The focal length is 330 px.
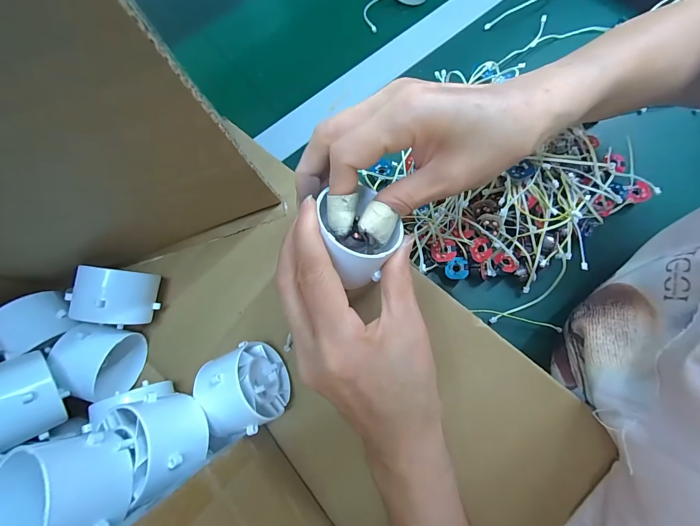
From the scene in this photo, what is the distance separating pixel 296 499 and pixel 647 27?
37.1 centimetres

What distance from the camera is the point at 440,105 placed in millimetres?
150

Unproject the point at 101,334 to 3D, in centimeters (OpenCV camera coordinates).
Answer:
(-16.9, 4.8, 22.7)

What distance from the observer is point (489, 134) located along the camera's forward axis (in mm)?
158

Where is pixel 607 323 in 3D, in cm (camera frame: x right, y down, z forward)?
(16.4, 3.8, 21.3)

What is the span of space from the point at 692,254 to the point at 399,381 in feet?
0.596

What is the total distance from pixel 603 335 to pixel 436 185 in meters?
0.149

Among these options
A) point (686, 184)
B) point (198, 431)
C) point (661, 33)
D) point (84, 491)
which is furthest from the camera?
point (686, 184)

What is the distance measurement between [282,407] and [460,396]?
0.113 m

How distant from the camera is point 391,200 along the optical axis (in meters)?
0.172

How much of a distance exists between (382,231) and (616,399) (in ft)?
0.513

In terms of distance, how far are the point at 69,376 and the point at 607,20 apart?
59.1 cm

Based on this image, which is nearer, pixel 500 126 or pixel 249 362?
pixel 500 126

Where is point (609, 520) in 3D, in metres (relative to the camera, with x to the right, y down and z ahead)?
(0.132, 0.131, 0.171)

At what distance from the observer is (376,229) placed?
0.569 ft

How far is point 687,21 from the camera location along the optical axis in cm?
20.8

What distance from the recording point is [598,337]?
0.210 m

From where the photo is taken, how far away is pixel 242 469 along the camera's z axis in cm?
18.3

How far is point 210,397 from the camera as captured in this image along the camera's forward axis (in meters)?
0.196

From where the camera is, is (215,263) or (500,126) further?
(215,263)

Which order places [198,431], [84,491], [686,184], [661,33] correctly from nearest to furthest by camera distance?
[84,491] < [198,431] < [661,33] < [686,184]

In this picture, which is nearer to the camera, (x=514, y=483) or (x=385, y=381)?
(x=385, y=381)

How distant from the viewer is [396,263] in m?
0.178
